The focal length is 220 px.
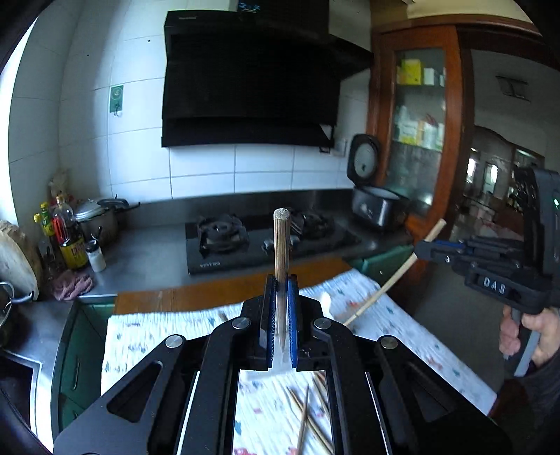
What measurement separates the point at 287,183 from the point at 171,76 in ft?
2.781

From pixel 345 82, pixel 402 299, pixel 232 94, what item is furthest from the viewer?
pixel 402 299

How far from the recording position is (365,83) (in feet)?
3.721

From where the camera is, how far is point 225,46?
26.18 inches

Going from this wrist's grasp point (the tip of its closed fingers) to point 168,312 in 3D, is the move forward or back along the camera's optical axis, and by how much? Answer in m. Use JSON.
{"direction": "forward", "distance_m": 0.352}

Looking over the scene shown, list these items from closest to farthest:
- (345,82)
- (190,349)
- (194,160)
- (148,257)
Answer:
1. (190,349)
2. (148,257)
3. (194,160)
4. (345,82)

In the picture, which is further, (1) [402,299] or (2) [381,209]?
(1) [402,299]

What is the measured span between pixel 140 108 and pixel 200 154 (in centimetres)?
39.9

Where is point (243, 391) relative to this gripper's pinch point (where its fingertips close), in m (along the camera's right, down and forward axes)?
(-0.075, 0.281, 0.189)

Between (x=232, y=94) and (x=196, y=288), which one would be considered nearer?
(x=196, y=288)

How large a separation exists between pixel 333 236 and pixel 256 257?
402 millimetres

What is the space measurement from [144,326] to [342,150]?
52.79 inches

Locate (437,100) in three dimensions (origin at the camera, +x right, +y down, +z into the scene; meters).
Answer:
(0.865, -0.703, 0.814)

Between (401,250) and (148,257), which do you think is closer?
(148,257)

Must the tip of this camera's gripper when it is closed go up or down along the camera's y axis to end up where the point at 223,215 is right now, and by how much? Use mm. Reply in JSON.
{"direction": "up", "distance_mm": 86}

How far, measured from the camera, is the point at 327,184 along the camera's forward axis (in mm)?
1334

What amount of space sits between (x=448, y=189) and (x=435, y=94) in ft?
1.831

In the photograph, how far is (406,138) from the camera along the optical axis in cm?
108.2

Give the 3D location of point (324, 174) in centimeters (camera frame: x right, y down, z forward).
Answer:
(26.0, -32.1, 129.6)

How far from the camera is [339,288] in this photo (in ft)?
2.068

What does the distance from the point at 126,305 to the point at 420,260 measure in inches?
53.67

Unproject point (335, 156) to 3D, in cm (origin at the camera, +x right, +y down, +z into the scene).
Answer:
(33.3, -43.8, 127.6)

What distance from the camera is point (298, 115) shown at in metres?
0.984

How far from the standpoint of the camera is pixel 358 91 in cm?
114.6

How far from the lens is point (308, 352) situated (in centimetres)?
6.6

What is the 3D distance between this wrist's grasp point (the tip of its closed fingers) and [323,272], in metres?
0.616

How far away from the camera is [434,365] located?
337 mm
